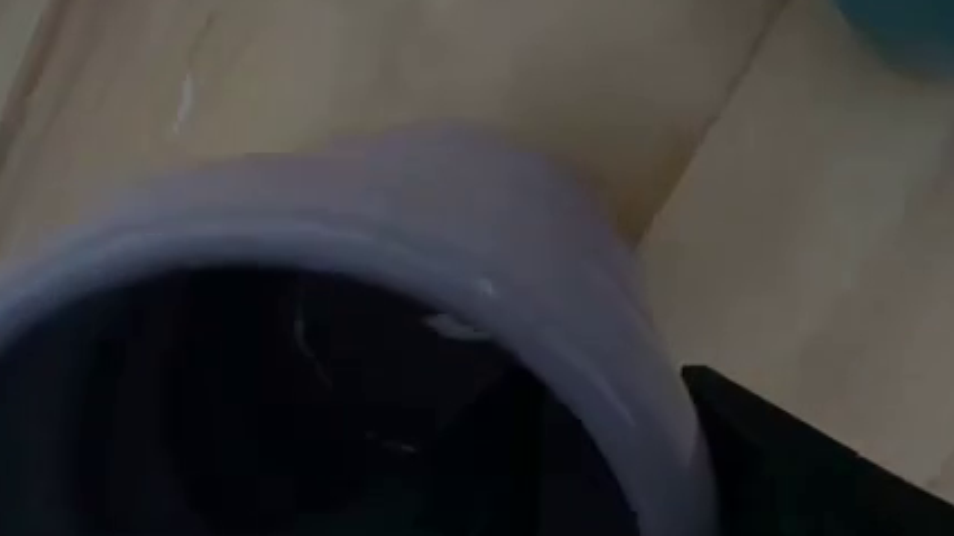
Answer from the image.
to reach the lilac mug at (277, 315) do the jaws go right?
[A] No
[B] Yes
[A]
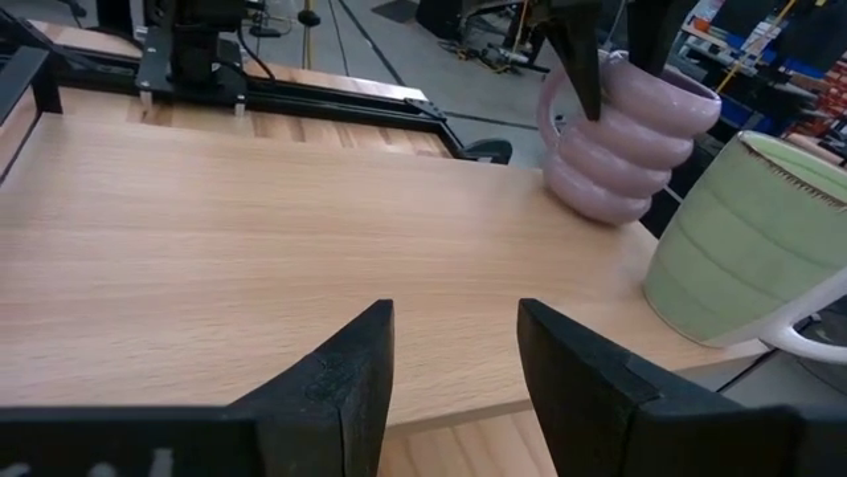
to reach the ribbed lilac mug at (620, 143) do the jaws go right?
[A] Yes
[B] No
[A]
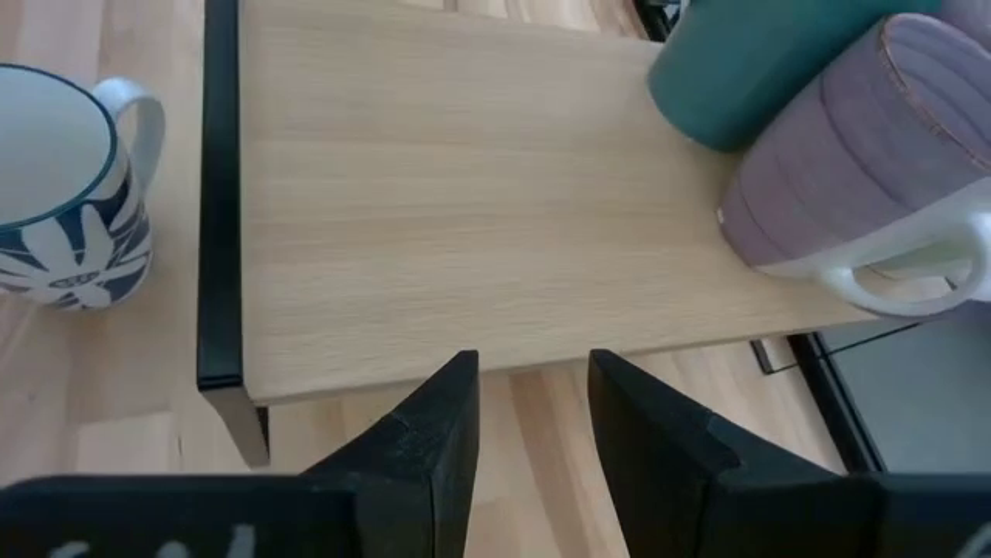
to reach the shelf board at (465, 202) do the jaws go right?
[A] No
[B] Yes
[A]
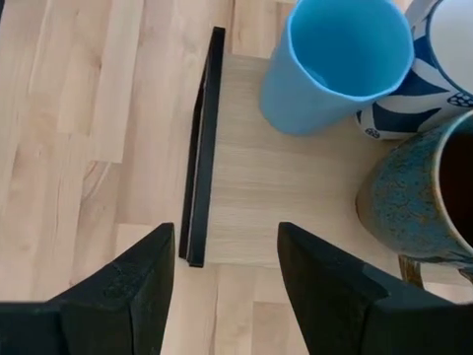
to reach the dark speckled mug at (463, 187) do the jaws go right?
[A] Yes
[B] No
[A]
